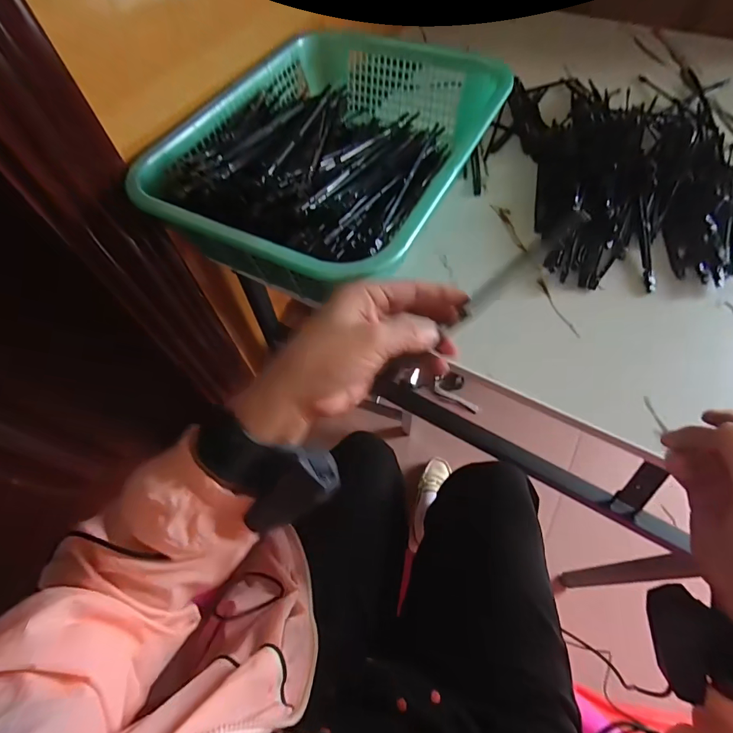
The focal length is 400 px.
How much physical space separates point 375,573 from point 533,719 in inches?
7.85

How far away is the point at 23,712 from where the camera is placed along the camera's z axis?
0.618 feet

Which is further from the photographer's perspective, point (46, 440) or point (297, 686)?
point (46, 440)

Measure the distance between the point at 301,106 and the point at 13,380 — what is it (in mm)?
610

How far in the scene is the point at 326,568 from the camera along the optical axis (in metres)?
0.473

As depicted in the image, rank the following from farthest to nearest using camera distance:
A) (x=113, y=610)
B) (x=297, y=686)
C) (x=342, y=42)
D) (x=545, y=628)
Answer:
(x=342, y=42), (x=545, y=628), (x=297, y=686), (x=113, y=610)

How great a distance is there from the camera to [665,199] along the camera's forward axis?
464 mm

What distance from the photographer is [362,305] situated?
26.0cm

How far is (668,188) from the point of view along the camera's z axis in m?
0.467

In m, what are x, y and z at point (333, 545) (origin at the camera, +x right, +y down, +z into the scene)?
(-0.041, 0.221, 0.495)

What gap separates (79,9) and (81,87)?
0.058 metres

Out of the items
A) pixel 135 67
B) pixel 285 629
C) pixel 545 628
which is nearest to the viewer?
pixel 285 629

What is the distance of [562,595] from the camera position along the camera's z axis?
89.0 cm

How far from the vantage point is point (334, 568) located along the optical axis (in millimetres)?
476

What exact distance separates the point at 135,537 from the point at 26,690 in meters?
0.078

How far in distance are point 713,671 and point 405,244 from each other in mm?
370

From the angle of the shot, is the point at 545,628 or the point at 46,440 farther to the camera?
the point at 46,440

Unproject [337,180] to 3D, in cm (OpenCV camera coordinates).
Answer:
(-2.6, -16.7, 36.0)

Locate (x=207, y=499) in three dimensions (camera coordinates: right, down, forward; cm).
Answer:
(-9.9, 8.3, 24.9)

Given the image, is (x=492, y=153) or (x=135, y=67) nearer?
(x=135, y=67)

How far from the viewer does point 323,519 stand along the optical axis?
51.4cm

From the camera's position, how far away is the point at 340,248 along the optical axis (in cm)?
34.7

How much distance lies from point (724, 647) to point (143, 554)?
377 millimetres
